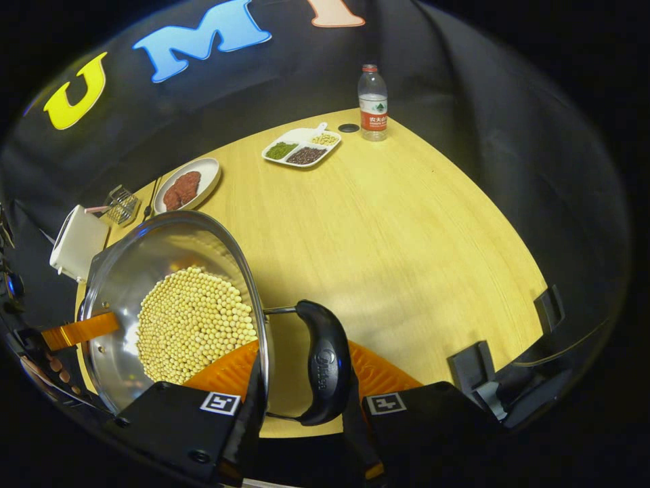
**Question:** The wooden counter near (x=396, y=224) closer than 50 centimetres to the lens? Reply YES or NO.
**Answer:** YES

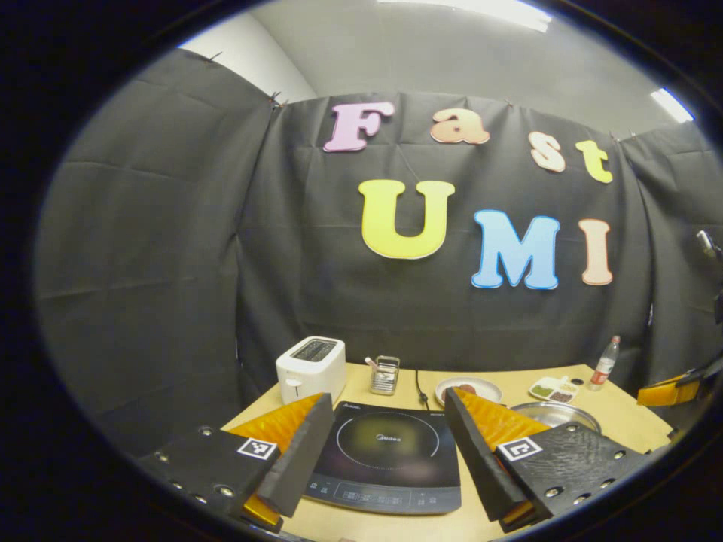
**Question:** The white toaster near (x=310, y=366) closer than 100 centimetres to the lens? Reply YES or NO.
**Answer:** YES

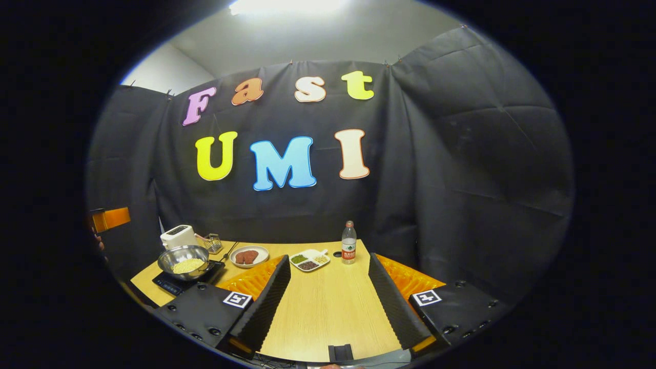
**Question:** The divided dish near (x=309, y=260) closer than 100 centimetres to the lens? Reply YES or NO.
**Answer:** YES

